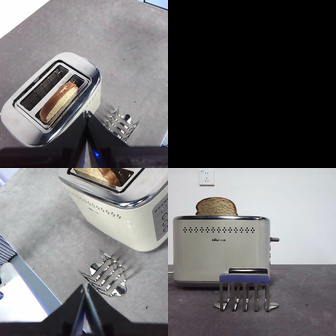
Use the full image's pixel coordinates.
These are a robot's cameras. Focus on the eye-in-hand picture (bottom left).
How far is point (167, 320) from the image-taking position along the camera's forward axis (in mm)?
335

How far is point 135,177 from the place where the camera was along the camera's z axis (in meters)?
0.293

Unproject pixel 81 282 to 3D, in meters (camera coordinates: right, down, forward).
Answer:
(-0.007, 0.080, 0.449)

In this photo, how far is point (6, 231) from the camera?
68.5 centimetres

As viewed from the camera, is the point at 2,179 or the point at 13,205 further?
the point at 2,179

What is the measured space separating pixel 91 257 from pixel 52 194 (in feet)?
1.111

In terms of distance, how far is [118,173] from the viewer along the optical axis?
0.331m

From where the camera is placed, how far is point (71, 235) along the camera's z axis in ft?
1.762

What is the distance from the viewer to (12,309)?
50.8 centimetres

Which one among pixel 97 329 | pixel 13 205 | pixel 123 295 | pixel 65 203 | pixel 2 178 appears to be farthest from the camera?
pixel 2 178

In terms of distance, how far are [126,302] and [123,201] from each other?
22.0cm

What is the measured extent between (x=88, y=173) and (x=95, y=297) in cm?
29.6

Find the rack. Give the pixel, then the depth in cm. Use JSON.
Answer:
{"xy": [105, 276], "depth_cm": 42.9}

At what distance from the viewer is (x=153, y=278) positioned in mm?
381

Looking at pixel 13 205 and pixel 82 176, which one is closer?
pixel 82 176

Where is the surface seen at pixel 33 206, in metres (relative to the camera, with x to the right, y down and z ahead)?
(-0.200, -0.179, 0.690)

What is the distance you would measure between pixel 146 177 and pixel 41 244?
39.1 cm

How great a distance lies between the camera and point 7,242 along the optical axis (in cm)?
65.2
